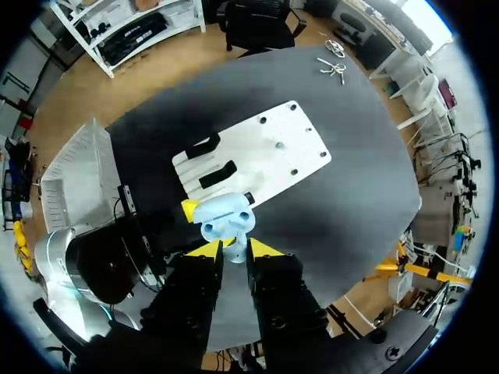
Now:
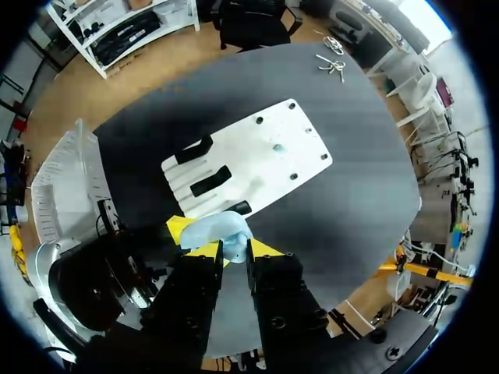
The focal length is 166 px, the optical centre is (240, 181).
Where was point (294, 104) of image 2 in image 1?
[295, 106]
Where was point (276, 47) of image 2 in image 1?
[280, 51]
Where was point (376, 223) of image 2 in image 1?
[375, 219]
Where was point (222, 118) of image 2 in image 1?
[229, 117]
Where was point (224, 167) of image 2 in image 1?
[231, 162]
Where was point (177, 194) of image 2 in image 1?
[186, 186]
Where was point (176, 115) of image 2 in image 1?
[186, 115]
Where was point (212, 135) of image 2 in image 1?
[220, 133]
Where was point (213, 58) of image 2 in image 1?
[219, 60]
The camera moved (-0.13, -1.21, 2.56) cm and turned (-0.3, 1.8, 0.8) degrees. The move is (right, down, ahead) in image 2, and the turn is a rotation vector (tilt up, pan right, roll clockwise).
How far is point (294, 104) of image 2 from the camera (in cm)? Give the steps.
In image 1: (295, 106)
Lens distortion: too large to triangulate
Depth ≈ 29.8 cm
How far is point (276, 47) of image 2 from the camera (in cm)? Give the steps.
In image 1: (280, 51)
Lens distortion: too large to triangulate
Depth ≈ 33.4 cm
